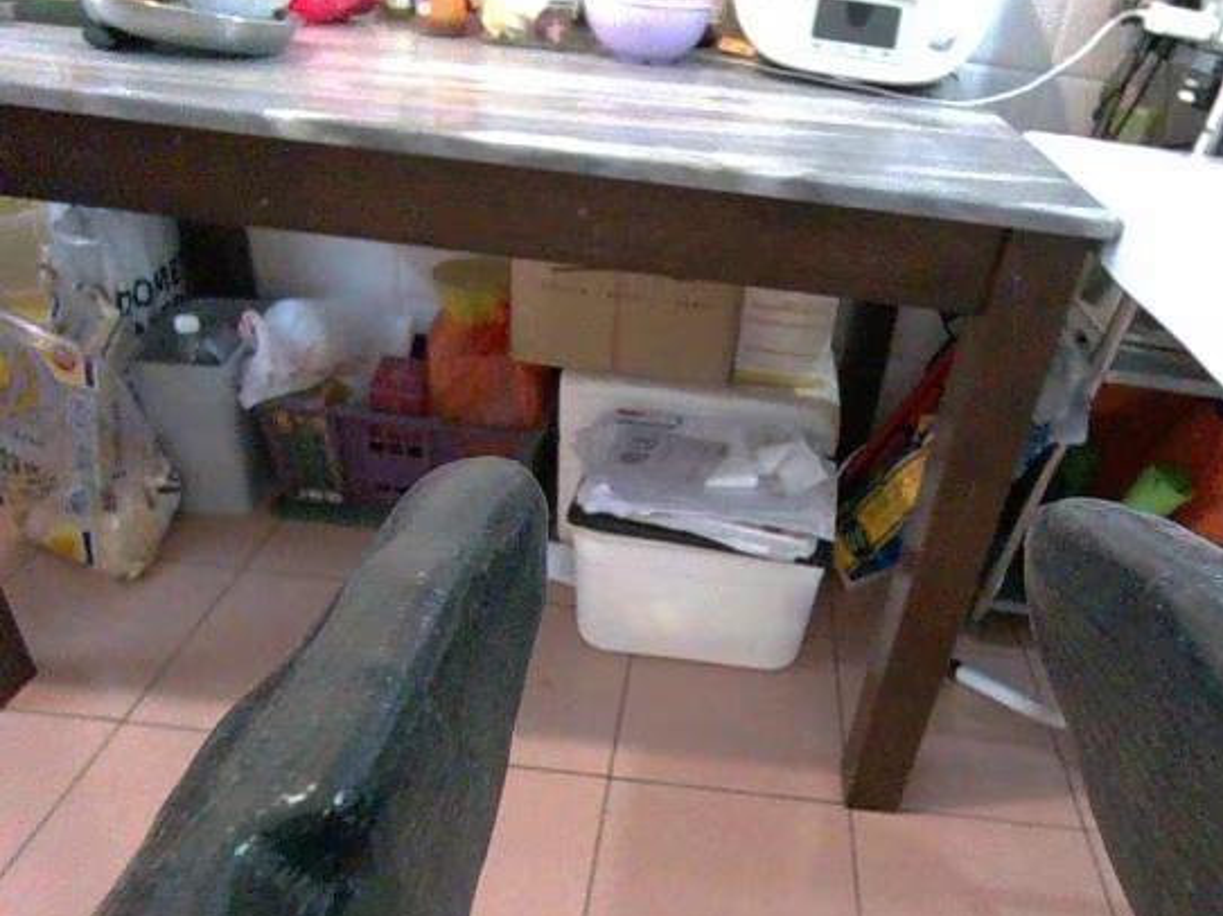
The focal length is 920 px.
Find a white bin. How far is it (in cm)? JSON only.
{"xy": [693, 560], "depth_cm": 107.5}
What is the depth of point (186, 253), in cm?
133.0
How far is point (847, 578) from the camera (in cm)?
130.5
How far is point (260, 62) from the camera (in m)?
0.754
